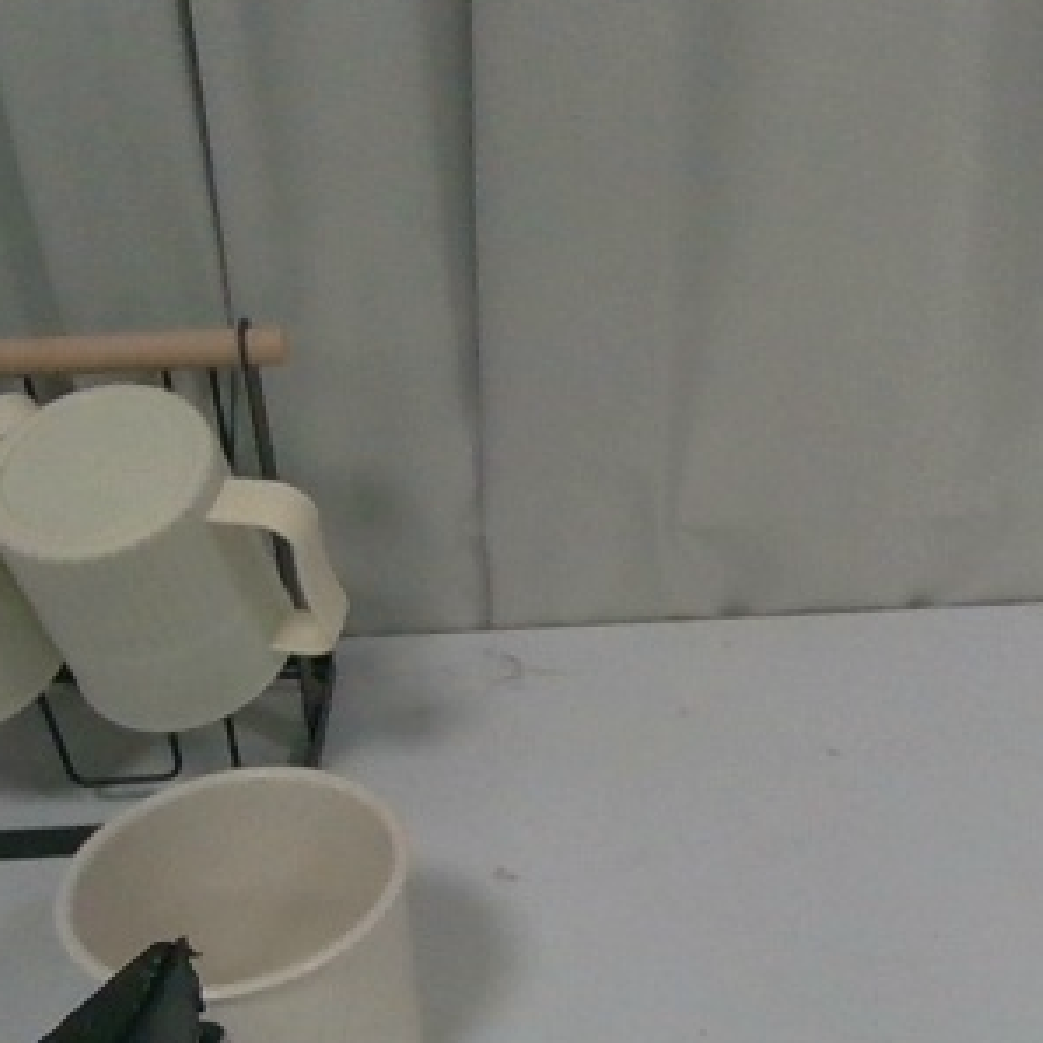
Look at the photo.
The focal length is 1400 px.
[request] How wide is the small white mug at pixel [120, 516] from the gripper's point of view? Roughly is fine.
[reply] 89 mm
